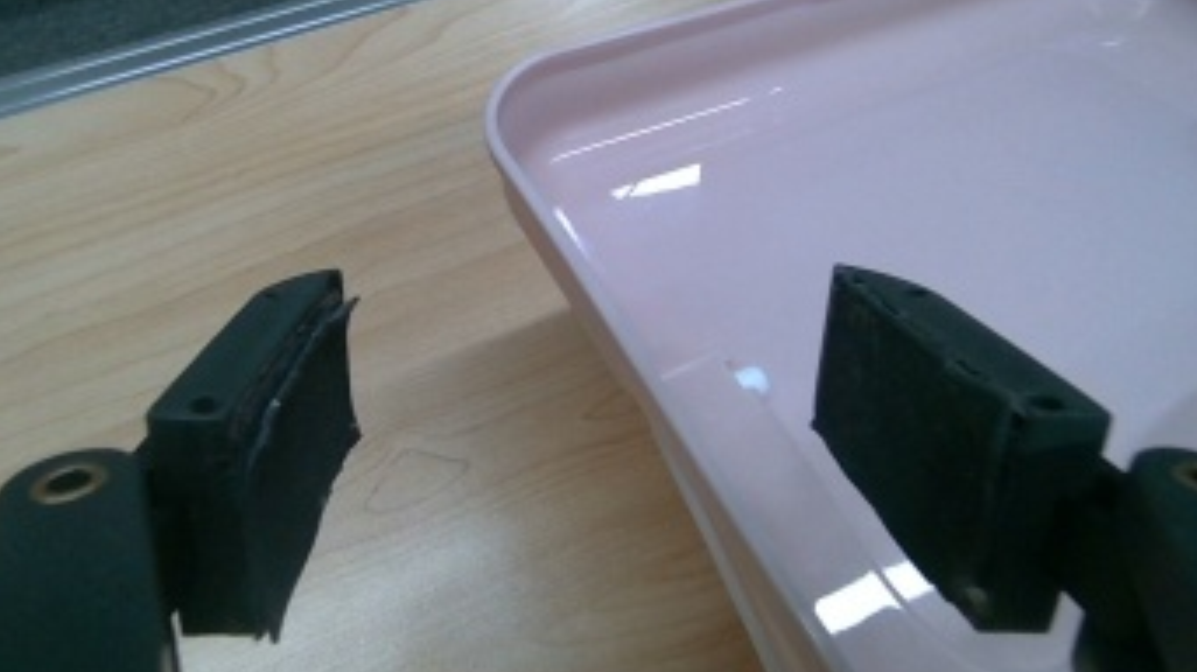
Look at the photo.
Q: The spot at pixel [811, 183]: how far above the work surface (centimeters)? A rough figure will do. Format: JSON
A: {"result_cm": 7}
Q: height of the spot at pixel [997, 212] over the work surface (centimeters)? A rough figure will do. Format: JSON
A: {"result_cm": 7}
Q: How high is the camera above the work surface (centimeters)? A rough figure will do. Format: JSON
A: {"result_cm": 22}
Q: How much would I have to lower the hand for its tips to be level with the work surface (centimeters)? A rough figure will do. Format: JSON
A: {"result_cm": 12}
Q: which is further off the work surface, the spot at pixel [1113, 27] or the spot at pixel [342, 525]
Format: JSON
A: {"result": "spot at pixel [1113, 27]"}
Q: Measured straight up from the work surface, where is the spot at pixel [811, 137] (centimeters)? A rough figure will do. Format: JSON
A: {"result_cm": 8}
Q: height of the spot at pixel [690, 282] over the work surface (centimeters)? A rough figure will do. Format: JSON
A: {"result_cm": 7}
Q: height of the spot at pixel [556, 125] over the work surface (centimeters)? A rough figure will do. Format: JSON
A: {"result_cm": 8}
